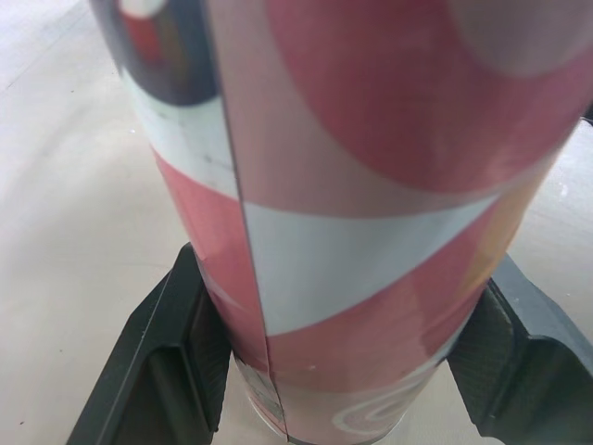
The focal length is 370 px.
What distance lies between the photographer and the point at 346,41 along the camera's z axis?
37mm

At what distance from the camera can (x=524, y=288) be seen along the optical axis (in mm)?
64

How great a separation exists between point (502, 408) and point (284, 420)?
4.3cm

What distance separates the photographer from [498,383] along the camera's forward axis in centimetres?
6.2

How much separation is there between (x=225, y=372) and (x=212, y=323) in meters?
0.012

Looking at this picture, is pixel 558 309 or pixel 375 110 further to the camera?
pixel 558 309

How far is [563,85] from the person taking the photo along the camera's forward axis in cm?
4.4

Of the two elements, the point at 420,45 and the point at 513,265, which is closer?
the point at 420,45

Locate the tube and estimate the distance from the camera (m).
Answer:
[372, 231], 0.051 m

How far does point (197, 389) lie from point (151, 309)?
0.053 ft

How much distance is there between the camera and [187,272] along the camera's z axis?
68 millimetres

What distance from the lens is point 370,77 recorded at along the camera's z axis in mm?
39

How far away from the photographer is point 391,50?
37 mm

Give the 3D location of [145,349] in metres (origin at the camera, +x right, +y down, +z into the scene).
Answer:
(-0.024, 0.020, 0.058)

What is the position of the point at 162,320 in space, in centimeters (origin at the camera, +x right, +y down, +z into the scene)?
(-2.3, 1.6, 6.1)

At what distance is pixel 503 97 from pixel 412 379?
50 millimetres

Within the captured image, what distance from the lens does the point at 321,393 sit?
0.209ft
